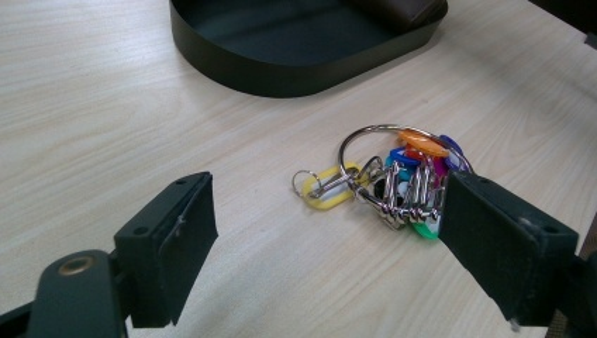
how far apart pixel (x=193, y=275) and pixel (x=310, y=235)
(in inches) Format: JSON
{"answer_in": 3.7}
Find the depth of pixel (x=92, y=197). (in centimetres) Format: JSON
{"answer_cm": 15.4}
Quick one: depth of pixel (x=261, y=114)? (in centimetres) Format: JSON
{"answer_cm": 21.1}
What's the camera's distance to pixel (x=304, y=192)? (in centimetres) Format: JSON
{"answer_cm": 18.3}
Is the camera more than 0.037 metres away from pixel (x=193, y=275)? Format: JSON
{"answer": true}
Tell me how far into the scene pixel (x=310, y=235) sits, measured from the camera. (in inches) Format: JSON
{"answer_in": 6.7}
